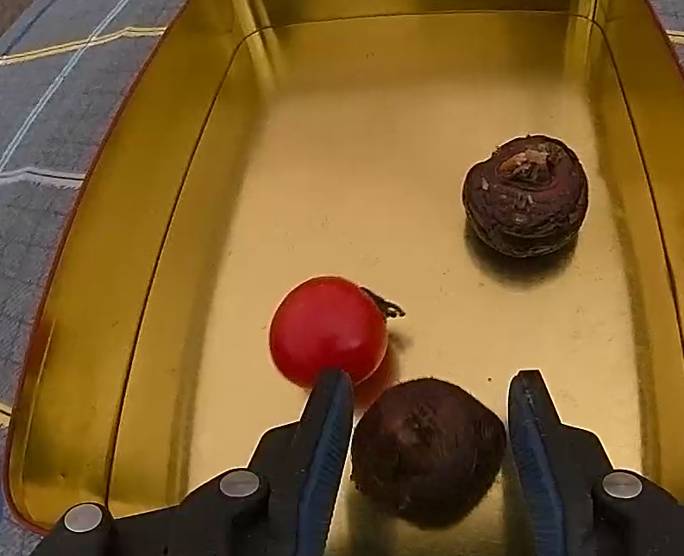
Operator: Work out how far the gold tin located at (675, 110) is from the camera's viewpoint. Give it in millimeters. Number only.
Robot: 127
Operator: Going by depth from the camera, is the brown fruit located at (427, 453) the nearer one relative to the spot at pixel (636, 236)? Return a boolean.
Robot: true
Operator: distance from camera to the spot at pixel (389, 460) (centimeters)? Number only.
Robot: 11.6
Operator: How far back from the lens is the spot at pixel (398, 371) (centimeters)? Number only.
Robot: 15.1
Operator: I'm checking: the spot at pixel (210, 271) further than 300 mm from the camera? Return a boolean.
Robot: false
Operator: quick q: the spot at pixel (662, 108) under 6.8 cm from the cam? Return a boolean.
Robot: false
